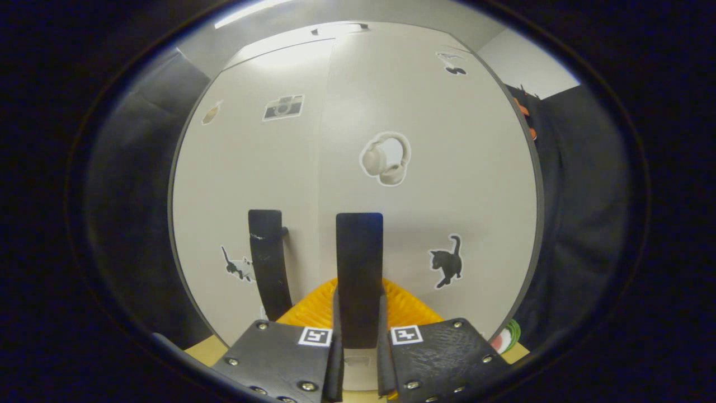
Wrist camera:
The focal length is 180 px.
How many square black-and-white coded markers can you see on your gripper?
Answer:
I can see two coded markers.
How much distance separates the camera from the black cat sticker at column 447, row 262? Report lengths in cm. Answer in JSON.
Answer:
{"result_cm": 14.4}
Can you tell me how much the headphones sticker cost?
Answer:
I can't tell what the headphones sticker cost just by looking at it.
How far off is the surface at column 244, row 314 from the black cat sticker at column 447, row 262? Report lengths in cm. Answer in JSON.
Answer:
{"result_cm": 25.9}
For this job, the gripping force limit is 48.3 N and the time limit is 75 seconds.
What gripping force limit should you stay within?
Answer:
48.3 N
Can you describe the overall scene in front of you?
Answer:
I'm facing a large pale panel decorated with several stickers, including headphones, a camera and a black cat. Dark upright bars stand out against its lower part, and my gripper with its orange parts is at the bottom of the view. Dark material hangs on both sides.
